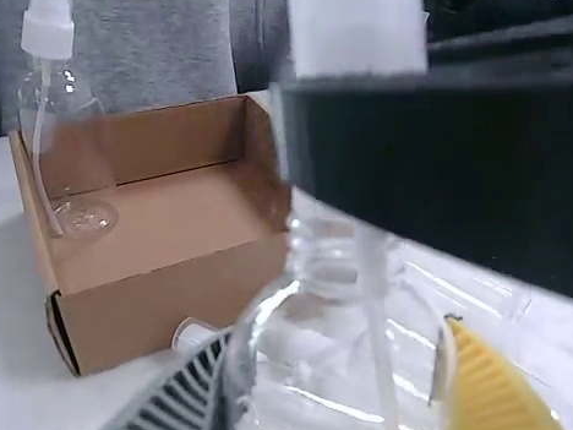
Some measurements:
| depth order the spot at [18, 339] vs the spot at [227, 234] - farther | spot at [227, 234] |
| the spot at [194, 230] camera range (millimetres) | 392 |
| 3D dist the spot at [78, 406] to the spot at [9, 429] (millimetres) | 31 |
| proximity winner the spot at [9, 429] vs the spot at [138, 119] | spot at [9, 429] |
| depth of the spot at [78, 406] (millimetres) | 276 |
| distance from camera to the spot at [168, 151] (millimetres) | 432 |
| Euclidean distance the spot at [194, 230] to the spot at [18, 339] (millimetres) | 127 |
